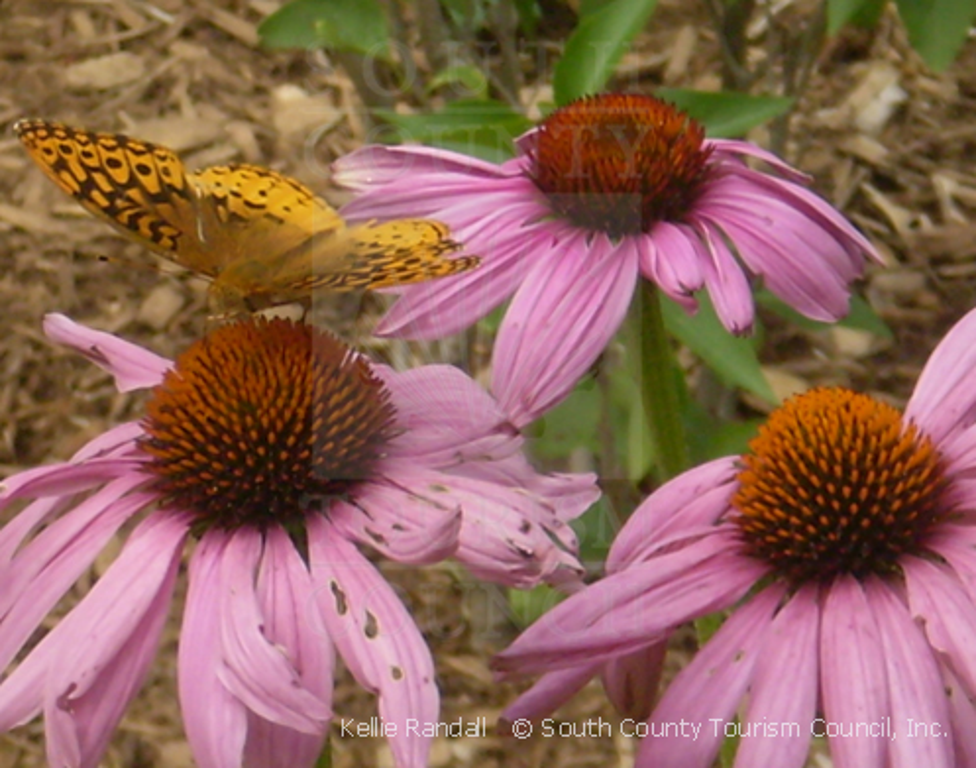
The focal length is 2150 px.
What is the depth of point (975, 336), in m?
0.32
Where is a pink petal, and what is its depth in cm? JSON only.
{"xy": [633, 607], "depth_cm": 29.4}
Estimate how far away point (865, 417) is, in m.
0.32
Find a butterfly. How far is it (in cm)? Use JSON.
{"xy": [234, 222], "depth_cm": 33.3}
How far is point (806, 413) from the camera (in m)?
0.32
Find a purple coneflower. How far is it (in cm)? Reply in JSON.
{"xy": [605, 236], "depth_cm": 34.2}
